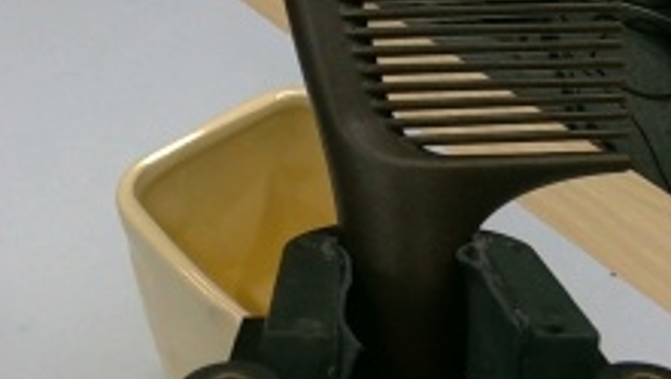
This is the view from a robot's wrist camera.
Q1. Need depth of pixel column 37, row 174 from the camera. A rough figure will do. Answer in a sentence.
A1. The depth is 345 millimetres.

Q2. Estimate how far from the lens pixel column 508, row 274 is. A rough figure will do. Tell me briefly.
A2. Maybe 86 millimetres.

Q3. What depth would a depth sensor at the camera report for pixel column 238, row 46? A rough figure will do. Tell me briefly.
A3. Approximately 434 millimetres.

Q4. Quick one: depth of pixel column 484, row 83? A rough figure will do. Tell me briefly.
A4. 96 millimetres or so.

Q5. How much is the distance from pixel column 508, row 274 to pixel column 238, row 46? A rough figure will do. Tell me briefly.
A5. Roughly 373 millimetres.

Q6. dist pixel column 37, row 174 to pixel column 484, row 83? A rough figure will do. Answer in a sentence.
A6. I get 305 millimetres.

